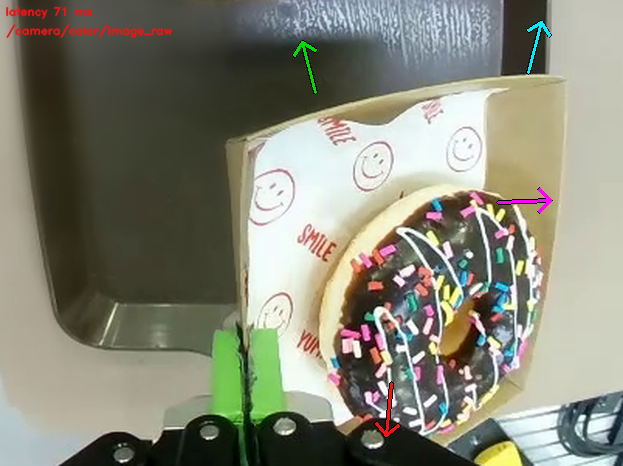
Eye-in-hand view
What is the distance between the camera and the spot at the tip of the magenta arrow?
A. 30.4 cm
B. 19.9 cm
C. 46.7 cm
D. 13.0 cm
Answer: B.
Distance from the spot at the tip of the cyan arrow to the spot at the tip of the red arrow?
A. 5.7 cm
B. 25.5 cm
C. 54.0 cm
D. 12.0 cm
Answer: B.
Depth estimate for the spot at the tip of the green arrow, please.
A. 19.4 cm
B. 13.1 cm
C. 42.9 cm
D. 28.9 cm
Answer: D.
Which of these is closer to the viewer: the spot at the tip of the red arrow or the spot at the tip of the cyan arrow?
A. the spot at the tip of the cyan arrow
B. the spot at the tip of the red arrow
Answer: B.
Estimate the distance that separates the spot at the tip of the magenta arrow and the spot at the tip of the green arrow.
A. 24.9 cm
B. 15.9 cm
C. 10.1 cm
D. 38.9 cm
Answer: B.
